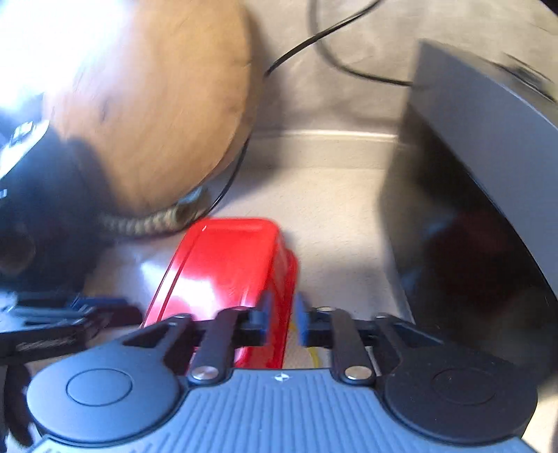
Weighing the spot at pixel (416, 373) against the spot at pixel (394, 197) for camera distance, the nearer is the spot at pixel (416, 373).
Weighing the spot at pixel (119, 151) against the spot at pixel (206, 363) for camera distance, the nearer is the spot at pixel (206, 363).
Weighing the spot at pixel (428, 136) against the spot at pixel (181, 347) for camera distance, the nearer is the spot at pixel (181, 347).
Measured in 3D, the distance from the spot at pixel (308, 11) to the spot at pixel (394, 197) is 266 mm.
